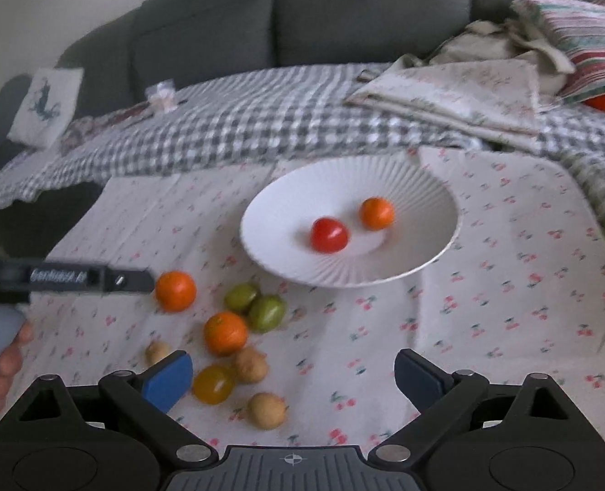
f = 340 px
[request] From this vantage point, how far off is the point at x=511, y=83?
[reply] It's roughly 45.6 cm from the lens.
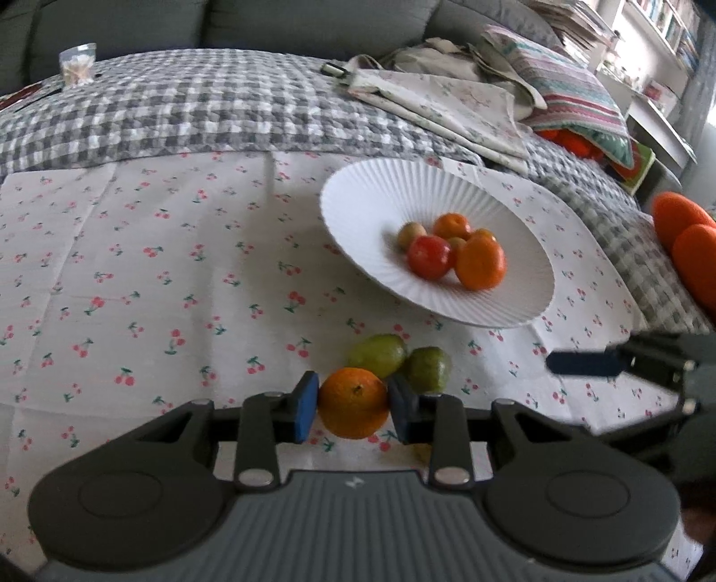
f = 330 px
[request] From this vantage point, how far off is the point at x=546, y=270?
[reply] It's roughly 26.4 cm from the lens.
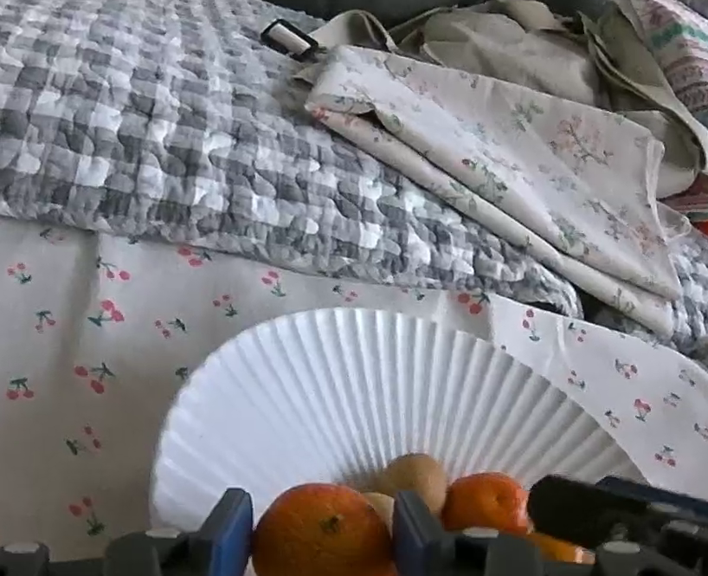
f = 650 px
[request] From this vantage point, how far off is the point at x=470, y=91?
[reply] It's roughly 54.3 cm from the lens.
